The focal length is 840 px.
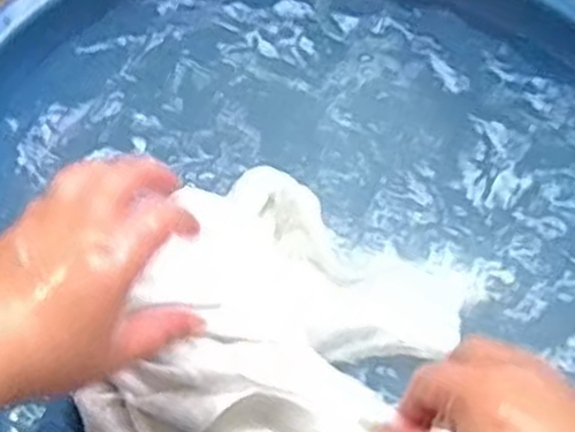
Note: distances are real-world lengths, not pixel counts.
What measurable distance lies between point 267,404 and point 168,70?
9.88 inches

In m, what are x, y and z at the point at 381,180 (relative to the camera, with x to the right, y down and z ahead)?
(0.054, -0.022, 0.554)

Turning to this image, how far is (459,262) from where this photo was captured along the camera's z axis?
1.788 feet

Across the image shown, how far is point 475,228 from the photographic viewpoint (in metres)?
0.558

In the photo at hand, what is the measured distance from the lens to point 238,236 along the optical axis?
52.4 centimetres

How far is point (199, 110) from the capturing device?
1.847 ft

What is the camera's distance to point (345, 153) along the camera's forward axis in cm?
55.2

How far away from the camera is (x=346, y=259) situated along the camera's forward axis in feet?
1.727

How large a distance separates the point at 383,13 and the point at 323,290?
0.209 m

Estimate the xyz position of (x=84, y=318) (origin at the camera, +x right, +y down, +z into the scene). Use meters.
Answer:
(-0.083, 0.043, 0.342)

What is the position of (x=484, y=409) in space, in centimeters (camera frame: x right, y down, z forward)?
(7.6, 7.9, 37.3)

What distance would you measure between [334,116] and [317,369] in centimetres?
18.4

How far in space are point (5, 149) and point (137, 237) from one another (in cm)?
18.7

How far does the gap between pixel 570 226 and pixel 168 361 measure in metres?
0.273

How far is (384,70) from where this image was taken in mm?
589

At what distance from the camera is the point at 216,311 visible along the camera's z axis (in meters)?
0.448

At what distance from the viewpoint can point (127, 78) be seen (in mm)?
555

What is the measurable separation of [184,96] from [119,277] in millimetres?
237
